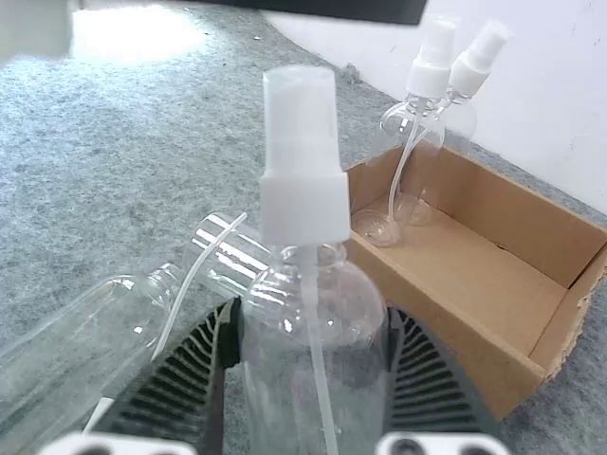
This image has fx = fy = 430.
**is the spot at (x=577, y=370) closer than 500 millimetres to the camera
Return a boolean.**
true

**depth from camera for the spot at (x=296, y=159)**
104 millimetres

**Which of these is closer to the viewer: the spot at (x=152, y=310) or the spot at (x=317, y=408)?**
the spot at (x=317, y=408)

**From the camera's point of view, is the spot at (x=471, y=193) more than 200 millimetres away? Return a boolean.**
true

**I'd like the distance from the camera to the spot at (x=511, y=132).**
444 millimetres

**How far are the spot at (x=471, y=193) and the spot at (x=511, y=132) from each other?**
158 millimetres

